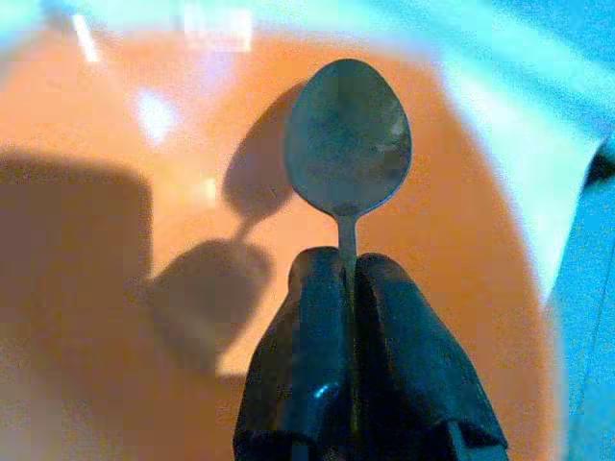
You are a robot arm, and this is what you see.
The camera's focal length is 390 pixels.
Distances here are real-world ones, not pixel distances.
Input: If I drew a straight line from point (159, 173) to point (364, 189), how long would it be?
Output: 8.6 cm
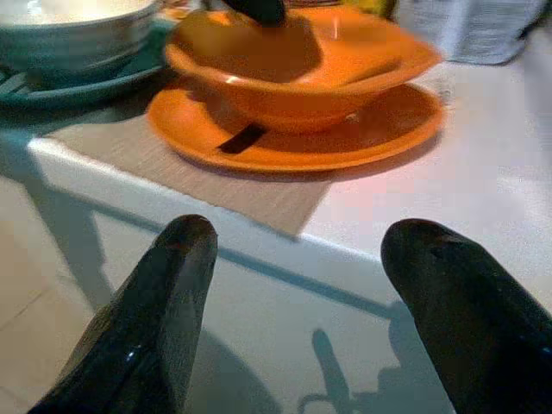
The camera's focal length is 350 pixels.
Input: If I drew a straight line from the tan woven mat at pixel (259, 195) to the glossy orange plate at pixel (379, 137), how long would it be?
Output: 9.8 cm
